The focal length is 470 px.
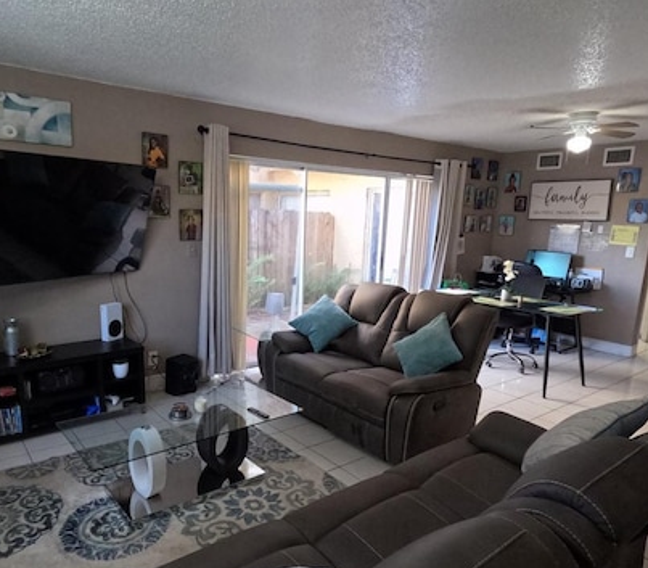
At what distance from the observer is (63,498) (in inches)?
91.2

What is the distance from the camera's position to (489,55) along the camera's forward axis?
9.04 feet

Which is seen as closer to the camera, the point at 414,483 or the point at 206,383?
the point at 414,483

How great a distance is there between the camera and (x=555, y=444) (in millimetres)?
1801

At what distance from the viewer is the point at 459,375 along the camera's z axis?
3.07 m

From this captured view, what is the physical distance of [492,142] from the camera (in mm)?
5929

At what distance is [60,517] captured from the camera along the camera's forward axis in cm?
216

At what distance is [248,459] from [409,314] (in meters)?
1.63

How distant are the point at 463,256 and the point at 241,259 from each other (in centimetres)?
353

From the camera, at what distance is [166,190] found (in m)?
3.76

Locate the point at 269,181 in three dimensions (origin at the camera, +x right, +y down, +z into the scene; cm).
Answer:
(-56, -100, 466)

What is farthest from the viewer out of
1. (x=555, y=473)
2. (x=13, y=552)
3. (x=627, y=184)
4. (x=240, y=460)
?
(x=627, y=184)

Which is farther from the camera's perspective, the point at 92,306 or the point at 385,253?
the point at 385,253

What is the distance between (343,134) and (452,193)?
1.84 metres

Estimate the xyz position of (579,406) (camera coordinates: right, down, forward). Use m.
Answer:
(2.11, 1.04, 4.04)

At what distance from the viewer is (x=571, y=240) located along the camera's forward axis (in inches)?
243

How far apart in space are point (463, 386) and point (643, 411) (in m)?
1.26

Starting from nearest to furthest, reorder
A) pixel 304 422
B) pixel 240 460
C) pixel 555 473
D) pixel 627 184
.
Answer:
pixel 555 473 → pixel 240 460 → pixel 304 422 → pixel 627 184

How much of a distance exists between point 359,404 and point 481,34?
2.13m

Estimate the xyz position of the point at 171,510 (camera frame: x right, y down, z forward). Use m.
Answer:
(-0.79, 1.18, 2.28)

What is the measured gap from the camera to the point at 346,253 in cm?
572

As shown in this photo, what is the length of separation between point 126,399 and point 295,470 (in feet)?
4.87
